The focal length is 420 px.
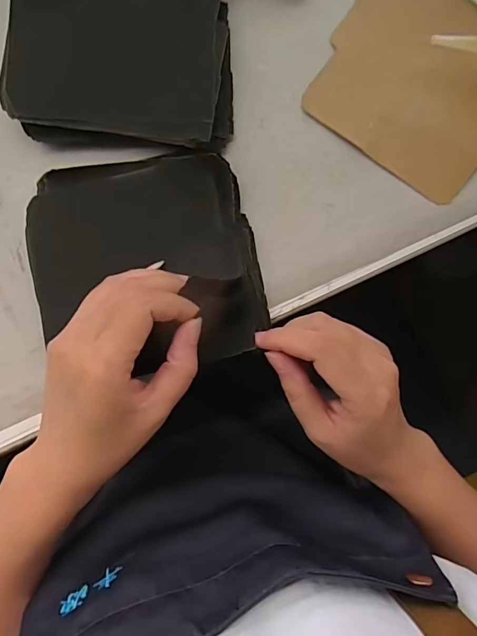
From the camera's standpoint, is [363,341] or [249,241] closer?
[363,341]

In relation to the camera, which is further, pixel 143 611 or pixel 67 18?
pixel 67 18

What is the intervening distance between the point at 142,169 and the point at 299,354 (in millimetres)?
165

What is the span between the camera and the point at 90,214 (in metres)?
0.280

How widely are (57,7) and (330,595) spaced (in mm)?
398

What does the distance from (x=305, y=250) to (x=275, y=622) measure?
0.712ft

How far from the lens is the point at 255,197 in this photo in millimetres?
286

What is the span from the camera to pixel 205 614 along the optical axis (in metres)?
0.214

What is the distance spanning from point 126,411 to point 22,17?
26.8 cm

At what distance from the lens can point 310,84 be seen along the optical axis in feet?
0.958

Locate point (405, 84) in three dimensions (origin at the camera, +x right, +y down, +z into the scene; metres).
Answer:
(0.114, -0.160, 0.286)

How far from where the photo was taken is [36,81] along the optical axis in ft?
0.916

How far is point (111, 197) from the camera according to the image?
0.925ft

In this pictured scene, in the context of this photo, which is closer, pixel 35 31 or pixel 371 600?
pixel 371 600

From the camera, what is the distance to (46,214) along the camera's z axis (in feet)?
0.923

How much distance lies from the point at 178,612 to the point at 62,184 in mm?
267

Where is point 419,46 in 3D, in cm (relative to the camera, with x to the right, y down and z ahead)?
(12.3, -18.5, 28.4)

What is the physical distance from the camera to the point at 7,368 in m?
0.287

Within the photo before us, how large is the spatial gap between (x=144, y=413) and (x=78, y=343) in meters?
0.053

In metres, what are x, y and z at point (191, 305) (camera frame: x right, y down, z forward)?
(-0.027, -0.007, 0.240)

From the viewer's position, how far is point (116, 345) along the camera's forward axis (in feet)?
0.704
